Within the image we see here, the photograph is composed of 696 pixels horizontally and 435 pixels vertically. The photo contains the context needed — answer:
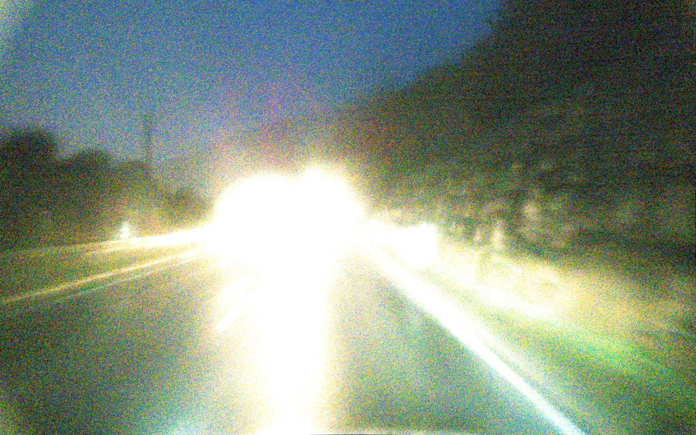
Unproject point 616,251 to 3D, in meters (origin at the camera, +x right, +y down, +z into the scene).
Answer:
(2.97, 0.40, 6.62)

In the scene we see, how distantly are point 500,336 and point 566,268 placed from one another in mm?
1423

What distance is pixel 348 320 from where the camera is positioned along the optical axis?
8662 mm

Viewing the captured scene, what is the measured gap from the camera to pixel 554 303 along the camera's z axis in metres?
7.95

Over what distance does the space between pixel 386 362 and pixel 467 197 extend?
921cm

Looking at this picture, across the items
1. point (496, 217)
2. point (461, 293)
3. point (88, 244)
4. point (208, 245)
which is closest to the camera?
point (461, 293)

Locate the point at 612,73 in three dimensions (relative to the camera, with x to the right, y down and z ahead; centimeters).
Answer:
(337, -175, 763)

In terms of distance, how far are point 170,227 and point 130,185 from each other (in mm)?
7076

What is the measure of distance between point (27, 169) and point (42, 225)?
1.33 metres

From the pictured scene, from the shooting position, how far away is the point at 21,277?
12.1 metres

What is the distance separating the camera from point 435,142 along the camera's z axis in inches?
1452

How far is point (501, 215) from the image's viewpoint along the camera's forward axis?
11.4 metres

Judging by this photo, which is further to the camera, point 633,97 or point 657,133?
point 633,97

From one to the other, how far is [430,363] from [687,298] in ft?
8.34

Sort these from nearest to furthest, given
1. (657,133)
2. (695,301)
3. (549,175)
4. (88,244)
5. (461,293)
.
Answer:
(695,301), (657,133), (549,175), (461,293), (88,244)

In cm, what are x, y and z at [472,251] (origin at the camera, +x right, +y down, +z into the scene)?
(274, 82, 1348)

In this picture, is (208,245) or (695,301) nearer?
(695,301)

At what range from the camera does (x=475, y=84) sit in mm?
27969

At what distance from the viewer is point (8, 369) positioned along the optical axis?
5805 millimetres

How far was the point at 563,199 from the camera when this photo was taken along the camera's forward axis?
8229 millimetres

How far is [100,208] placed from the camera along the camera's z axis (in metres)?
15.9

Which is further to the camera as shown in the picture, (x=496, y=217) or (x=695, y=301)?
(x=496, y=217)

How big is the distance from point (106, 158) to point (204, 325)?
10112mm
